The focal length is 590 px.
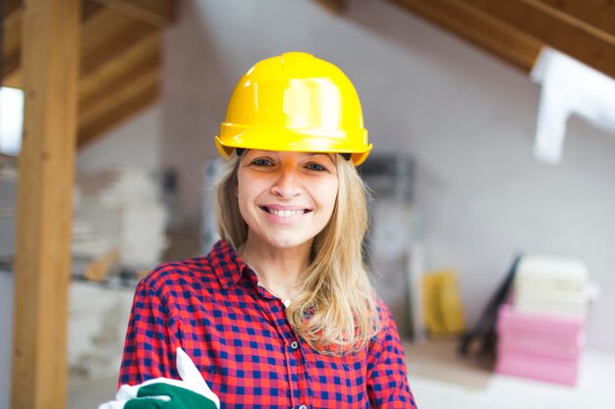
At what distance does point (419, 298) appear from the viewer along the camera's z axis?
4738 mm

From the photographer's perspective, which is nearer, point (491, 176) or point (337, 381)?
point (337, 381)

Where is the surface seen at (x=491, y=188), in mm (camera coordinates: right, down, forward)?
(1530, -131, 4883)

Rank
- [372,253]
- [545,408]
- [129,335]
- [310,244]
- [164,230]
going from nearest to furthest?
1. [129,335]
2. [310,244]
3. [545,408]
4. [372,253]
5. [164,230]

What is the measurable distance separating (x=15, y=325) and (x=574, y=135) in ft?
13.3

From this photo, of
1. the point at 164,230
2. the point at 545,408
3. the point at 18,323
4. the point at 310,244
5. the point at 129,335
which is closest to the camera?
the point at 129,335

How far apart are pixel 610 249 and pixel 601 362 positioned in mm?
868

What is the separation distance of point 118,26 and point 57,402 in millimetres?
4758

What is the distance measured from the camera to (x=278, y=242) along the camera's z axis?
4.07 feet

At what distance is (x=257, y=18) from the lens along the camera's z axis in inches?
227

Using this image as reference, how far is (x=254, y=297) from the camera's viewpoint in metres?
1.27

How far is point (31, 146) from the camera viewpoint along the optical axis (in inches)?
104

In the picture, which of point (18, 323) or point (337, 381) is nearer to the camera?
point (337, 381)

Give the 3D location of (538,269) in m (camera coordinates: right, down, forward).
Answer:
(1.53, 0.43, 3.88)

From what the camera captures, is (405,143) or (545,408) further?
(405,143)

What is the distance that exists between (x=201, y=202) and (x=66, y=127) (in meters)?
3.44

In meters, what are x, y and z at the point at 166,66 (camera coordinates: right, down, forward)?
(-1.53, -1.51, 6.40)

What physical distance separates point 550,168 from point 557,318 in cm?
144

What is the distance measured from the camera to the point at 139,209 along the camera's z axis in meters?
5.19

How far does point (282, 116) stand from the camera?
3.86 feet

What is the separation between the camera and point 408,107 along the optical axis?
5148 mm

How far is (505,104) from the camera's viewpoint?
15.8 feet

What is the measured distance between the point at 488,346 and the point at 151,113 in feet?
19.5
